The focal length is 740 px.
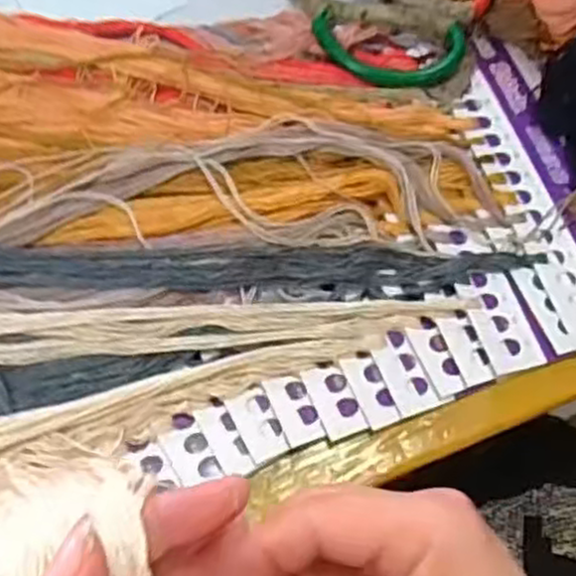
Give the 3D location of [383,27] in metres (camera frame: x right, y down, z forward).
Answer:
(0.059, -0.159, 0.449)

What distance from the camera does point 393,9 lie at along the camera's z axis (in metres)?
0.447

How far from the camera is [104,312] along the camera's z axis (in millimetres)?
367

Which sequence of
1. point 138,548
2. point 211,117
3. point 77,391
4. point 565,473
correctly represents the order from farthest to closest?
point 565,473
point 211,117
point 77,391
point 138,548

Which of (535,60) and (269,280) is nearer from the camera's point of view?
(269,280)

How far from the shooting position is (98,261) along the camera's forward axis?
37.8 centimetres

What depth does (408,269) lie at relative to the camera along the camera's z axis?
391 millimetres

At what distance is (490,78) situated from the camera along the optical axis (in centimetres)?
44.8

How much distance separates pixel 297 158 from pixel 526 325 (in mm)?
151

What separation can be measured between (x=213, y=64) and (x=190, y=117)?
37mm

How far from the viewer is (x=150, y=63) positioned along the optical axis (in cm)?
42.5

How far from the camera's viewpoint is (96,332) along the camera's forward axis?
365 millimetres

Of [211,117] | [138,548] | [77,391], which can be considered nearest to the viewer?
[138,548]

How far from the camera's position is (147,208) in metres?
0.391

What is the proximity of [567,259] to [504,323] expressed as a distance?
0.053m

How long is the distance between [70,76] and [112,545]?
313 millimetres

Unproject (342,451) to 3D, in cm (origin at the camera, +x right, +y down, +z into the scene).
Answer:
(2.6, 7.9, 36.2)

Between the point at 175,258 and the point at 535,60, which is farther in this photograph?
the point at 535,60

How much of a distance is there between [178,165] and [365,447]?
6.97 inches

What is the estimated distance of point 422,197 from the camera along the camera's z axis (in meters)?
0.400

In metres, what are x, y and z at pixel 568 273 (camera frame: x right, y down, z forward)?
(0.150, -0.008, 0.397)

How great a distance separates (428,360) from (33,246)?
21.0 cm

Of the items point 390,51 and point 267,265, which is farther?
point 390,51
